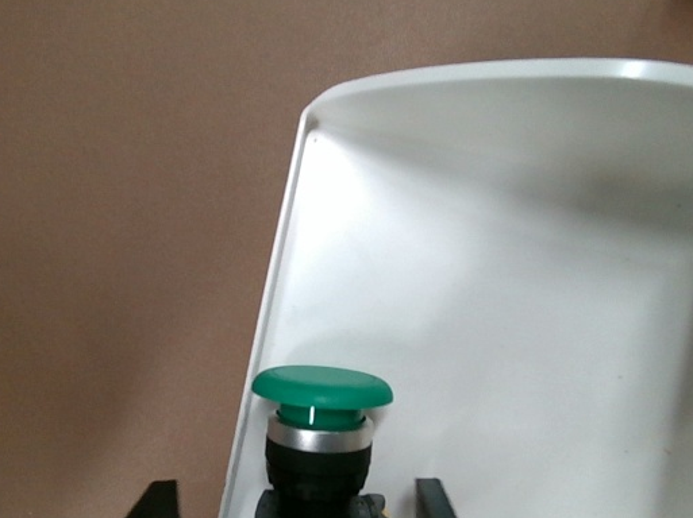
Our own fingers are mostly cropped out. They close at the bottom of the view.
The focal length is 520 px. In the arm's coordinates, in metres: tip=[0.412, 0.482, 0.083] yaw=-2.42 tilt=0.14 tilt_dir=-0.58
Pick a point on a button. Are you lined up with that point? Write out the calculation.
Button: at (316, 502)
Going straight down, the gripper lands at: (295, 498)
Error right in the picture ≈ 0.008 m
Error up in the picture ≈ 0.005 m
Picture right, in the arm's axes = (cos(yaw), sin(yaw)) = (cos(-2.42), sin(-2.42)) = (-0.751, -0.661)
Picture up, in the arm's axes = (-sin(yaw), cos(yaw)) = (0.661, -0.751)
Move = error right × picture right + error up × picture up = 0.008 × (-0.751, -0.661) + 0.005 × (0.661, -0.751) = (-0.003, -0.009) m
New position = tip + move = (0.412, 0.482) + (-0.003, -0.009) = (0.409, 0.473) m
Distance to move = √((-0.003)² + (-0.009)²) = 0.009 m
Lined up (within 0.02 m)? 0.009 < 0.02, so yes
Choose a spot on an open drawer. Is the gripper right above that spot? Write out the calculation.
Open drawer: at (545, 294)
Going straight down, the gripper lands at: (295, 498)
Error right in the picture ≈ 0.091 m
Error up in the picture ≈ 0.064 m
Picture right, in the arm's axes = (cos(yaw), sin(yaw)) = (cos(-2.42), sin(-2.42)) = (-0.751, -0.661)
Picture up, in the arm's axes = (-sin(yaw), cos(yaw)) = (0.661, -0.751)
Move = error right × picture right + error up × picture up = 0.091 × (-0.751, -0.661) + 0.064 × (0.661, -0.751) = (-0.026, -0.108) m
New position = tip + move = (0.412, 0.482) + (-0.026, -0.108) = (0.386, 0.374) m
Distance to move = √((-0.026)² + (-0.108)²) = 0.111 m
Lined up (within 0.02 m)? 0.111 ≥ 0.02, so no
